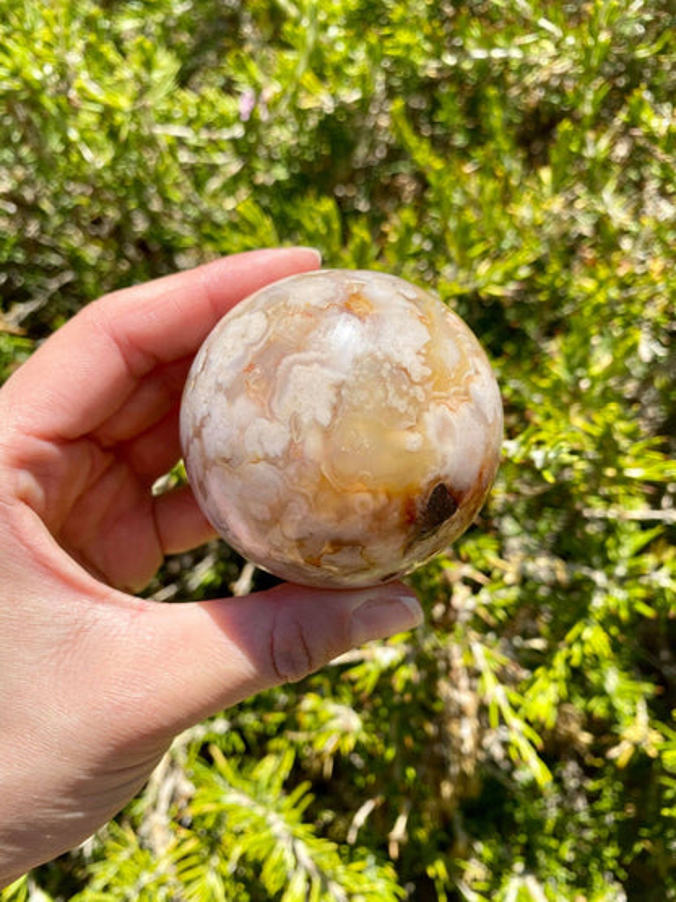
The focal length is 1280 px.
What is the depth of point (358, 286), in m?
0.29
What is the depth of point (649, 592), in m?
0.37
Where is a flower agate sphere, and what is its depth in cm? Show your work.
Pixel: (340, 426)
Opposite edges: (187, 472), (496, 384)
Size in the image = √((496 - 187)² + (472 - 384)²) = 321 px
Actual size ≈ 7.0 cm
Depth = focal length × actual size / size in the image = 1280 × 7.0 / 321 = 27.9 cm
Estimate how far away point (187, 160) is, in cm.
40.5
